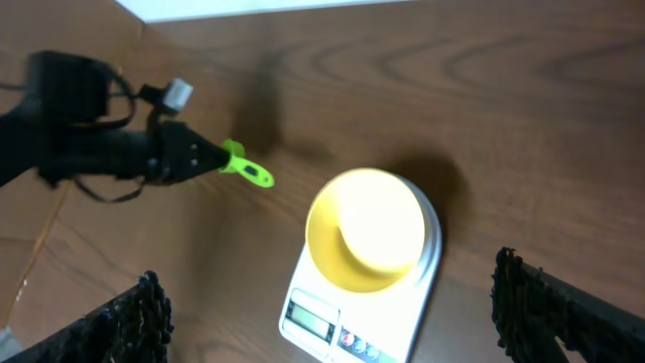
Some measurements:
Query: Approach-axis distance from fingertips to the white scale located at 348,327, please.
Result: About 18.4 centimeters, forward only.
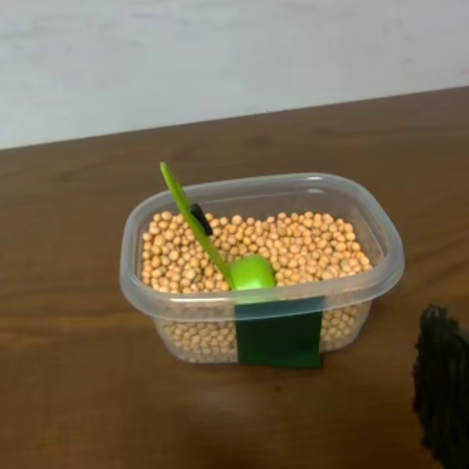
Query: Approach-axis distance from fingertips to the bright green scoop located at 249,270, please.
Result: About 16.3 centimeters, forward only.
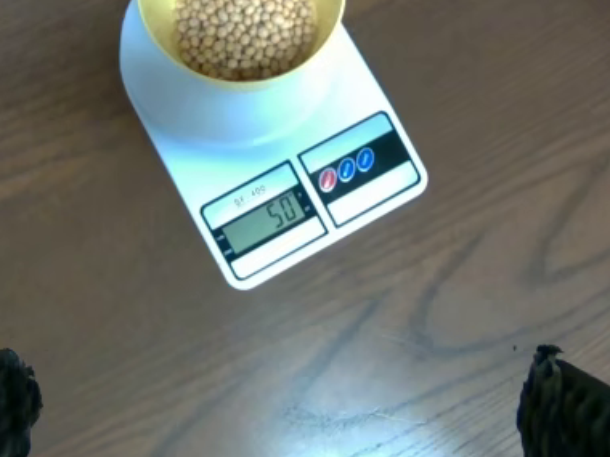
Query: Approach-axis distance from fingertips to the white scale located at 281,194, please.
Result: About 23.9 centimeters, forward only.
